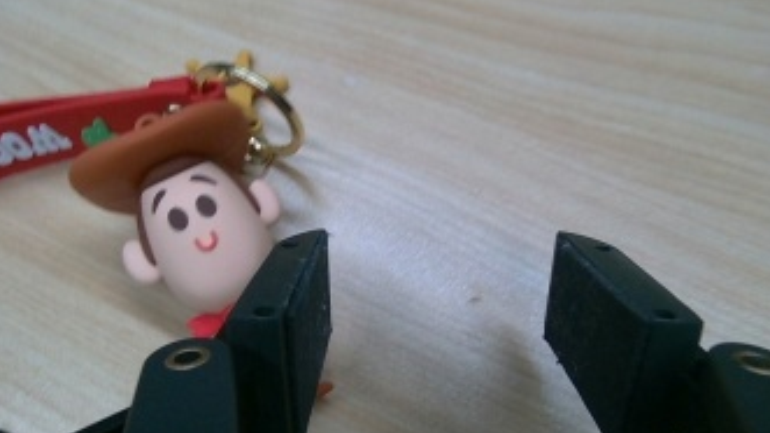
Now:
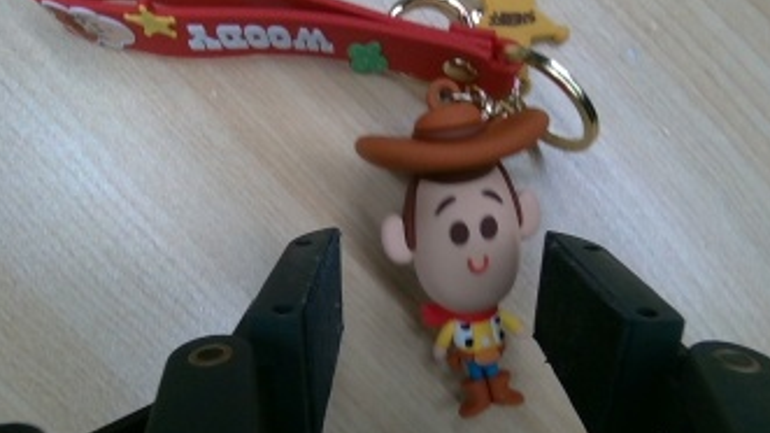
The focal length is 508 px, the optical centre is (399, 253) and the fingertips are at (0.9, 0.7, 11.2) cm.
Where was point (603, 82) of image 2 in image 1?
[333, 106]
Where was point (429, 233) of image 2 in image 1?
[154, 232]
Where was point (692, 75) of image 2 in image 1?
[407, 77]
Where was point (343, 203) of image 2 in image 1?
[111, 269]
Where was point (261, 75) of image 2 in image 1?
[23, 193]
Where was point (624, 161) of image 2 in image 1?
[370, 150]
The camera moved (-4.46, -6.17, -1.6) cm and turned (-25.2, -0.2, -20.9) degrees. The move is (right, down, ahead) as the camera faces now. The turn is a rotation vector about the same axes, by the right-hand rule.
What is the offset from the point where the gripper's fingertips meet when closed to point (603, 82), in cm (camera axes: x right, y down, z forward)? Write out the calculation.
Match in image 1: (333, 106)
Lens distortion: small
Without the rotation = (333, 106) rotated by (25.2, 0.2, 20.9) degrees = (438, -208)
Disparity in y = -208 − 82 = -290 px
Pixels from centre = -208 − 253 = -461 px
Depth = (focal length × move down − pixels from centre × move ahead) / disparity = (508 × (-6.17) − (-461) × (-1.6)) / (-290) = (-3134.36 − 737.6) / (-290) = -3871.96 / (-290) = 13.4 cm
Right of the camera = (x − centre x) × depth / focal length = (603 − 399) × 13.4 / 508 = 5.4 cm
Down from the camera = (y − centre y) × depth / focal length = (82 − 253) × 13.4 / 508 = -4.5 cm
From the fingertips = (right, down, depth) − fingertips = (5.4, -4.5, 13.4) − (0.9, 0.7, 11.2) = (4.5, -5.2, 2.2) cm
Would the fingertips close on that exact spot? no
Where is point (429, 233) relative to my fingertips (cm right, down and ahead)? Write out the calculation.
Match in image 1: (154, 232)
Lens distortion: small
Without the rotation = (154, 232) rotated by (25.2, 0.2, 20.9) degrees = (187, -115)
Disparity in y = -115 − 233 = -348 px
Pixels from centre = -115 − 253 = -368 px
Depth = (focal length × move down − pixels from centre × move ahead) / disparity = (508 × (-6.17) − (-368) × (-1.6)) / (-348) = (-3134.36 − 588.8) / (-348) = -3723.16 / (-348) = 10.7 cm
Right of the camera = (x − centre x) × depth / focal length = (429 − 399) × 10.7 / 508 = 0.6 cm
Down from the camera = (y − centre y) × depth / focal length = (233 − 253) × 10.7 / 508 = -0.4 cm
From the fingertips = (right, down, depth) − fingertips = (0.6, -0.4, 10.7) − (0.9, 0.7, 11.2) = (-0.3, -1.1, -0.5) cm
Would the fingertips close on that exact spot? maybe
